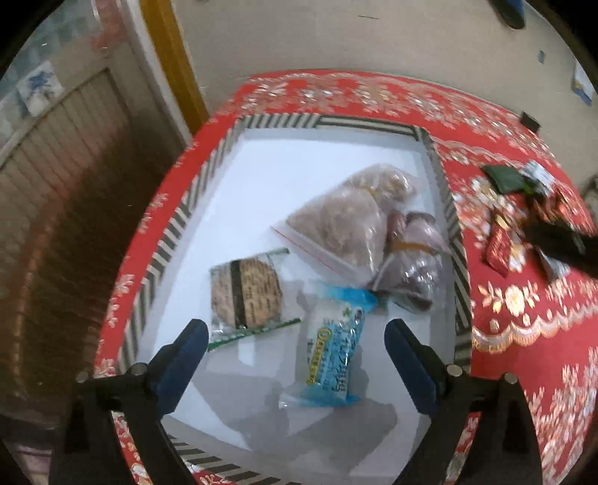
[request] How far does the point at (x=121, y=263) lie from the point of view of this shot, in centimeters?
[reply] 38.0 centimeters.
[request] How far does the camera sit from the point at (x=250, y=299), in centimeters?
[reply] 13.9 centimeters.
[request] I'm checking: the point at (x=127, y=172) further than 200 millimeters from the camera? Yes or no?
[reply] Yes.
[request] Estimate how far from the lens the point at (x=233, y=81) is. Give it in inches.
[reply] 18.5 inches.
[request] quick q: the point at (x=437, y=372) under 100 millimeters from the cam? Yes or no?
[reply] Yes.
